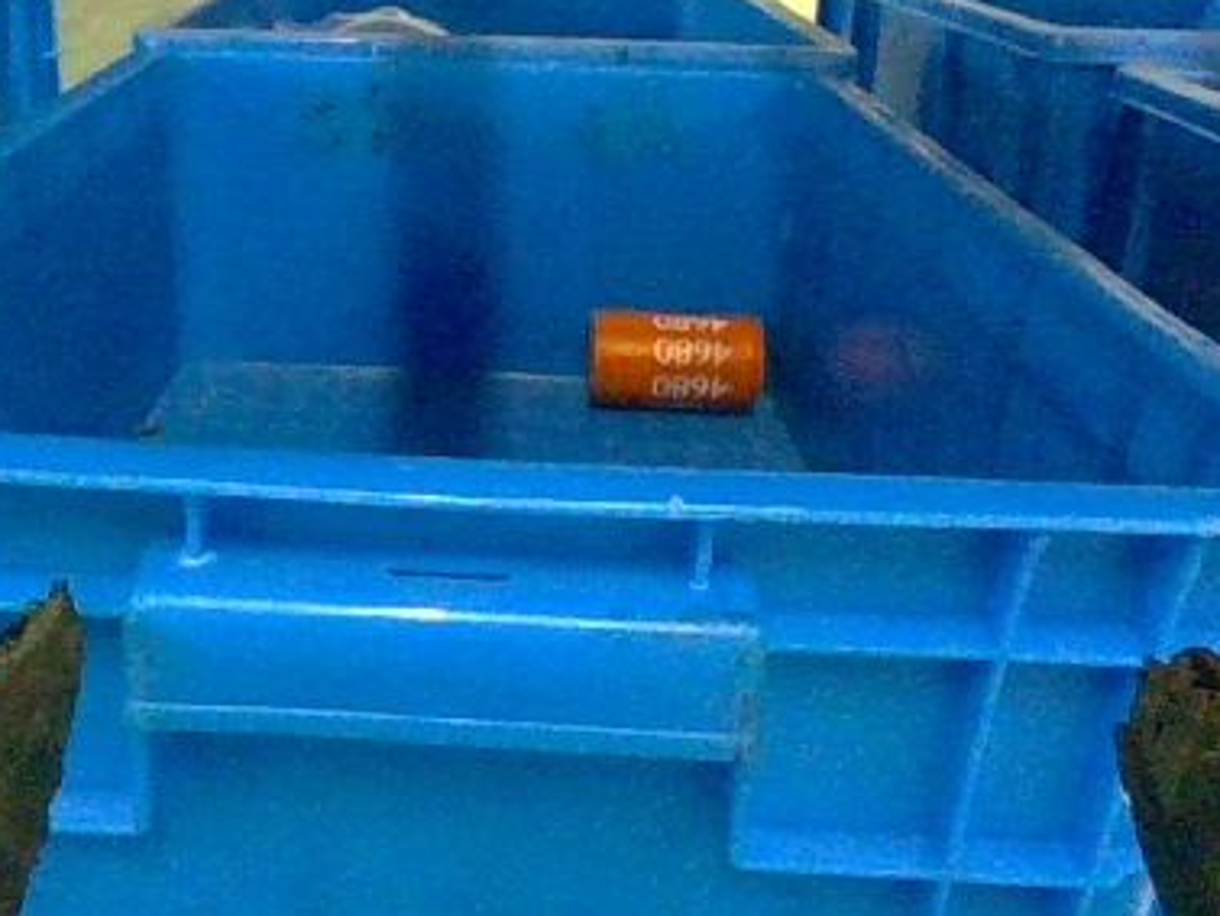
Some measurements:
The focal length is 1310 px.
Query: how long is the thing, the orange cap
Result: approximately 3.1 inches
